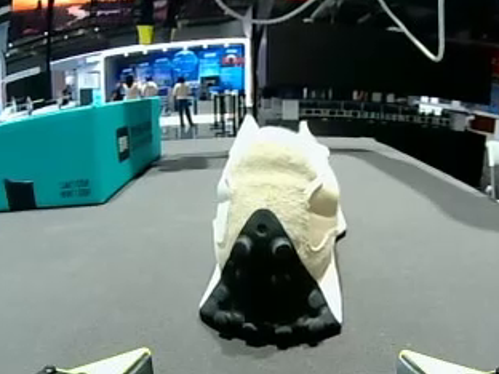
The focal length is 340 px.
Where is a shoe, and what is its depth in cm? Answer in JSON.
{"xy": [279, 224], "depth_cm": 17.4}
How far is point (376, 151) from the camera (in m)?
0.845
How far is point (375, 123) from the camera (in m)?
2.435
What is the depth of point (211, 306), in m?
0.207
